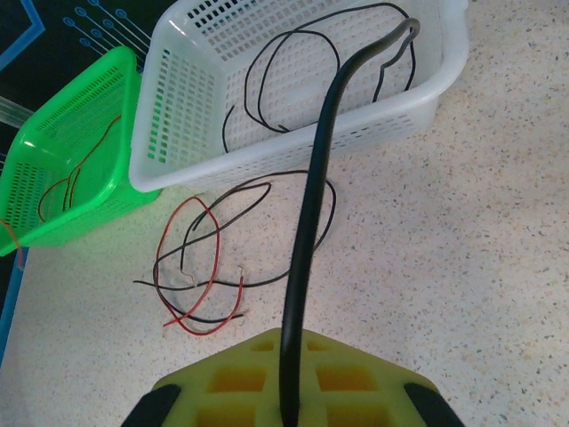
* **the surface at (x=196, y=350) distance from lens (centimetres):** 40.3
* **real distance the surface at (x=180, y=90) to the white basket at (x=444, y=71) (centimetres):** 34.1
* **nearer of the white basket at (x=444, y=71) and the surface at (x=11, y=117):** white basket at (x=444, y=71)
